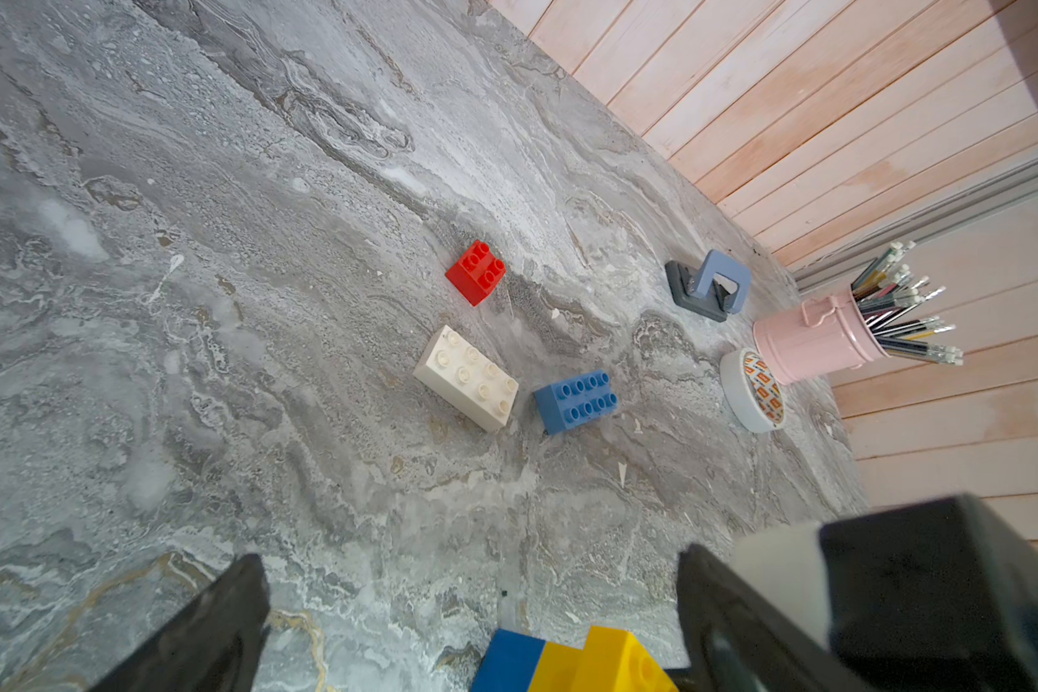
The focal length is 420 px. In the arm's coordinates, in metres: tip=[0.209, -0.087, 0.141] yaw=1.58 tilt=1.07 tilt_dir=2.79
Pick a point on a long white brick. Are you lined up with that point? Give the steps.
Long white brick: pixel (465, 377)
Where the gripper would land if lowered vertically: (317, 567)
Gap right in the picture ≈ 0.067 m
Gap up in the picture ≈ 0.096 m
Picture right, in the arm's axes = (cos(yaw), sin(yaw)) = (cos(1.58), sin(1.58)) = (-0.009, 1.000)
Picture up, in the arm's axes = (-sin(yaw), cos(yaw)) = (-1.000, -0.009)
Move = gap right * picture right + gap up * picture up = 0.067 * (-0.009, 1.000) + 0.096 * (-1.000, -0.009) = (-0.097, 0.066) m
Target = tip + move = (0.209, -0.087) + (-0.097, 0.066) = (0.112, -0.021) m
Length of the move = sqrt((-0.097)^2 + 0.066^2) = 0.117 m
Lined up (within 0.02 m)? 0.117 >= 0.02, so no
